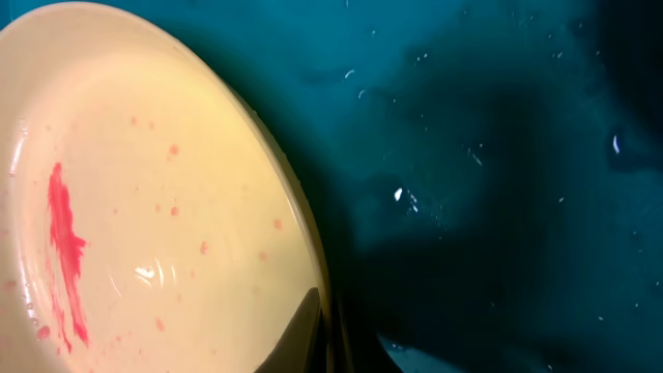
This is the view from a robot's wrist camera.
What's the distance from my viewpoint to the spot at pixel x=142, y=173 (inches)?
4.8 inches

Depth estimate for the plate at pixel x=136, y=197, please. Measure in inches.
4.9 inches

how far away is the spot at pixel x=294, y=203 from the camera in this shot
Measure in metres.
0.099 metres

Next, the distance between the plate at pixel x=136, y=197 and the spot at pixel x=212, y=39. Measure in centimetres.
6.3 centimetres

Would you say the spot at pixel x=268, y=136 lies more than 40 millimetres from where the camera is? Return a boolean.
true

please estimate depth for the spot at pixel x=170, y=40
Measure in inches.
4.4 inches

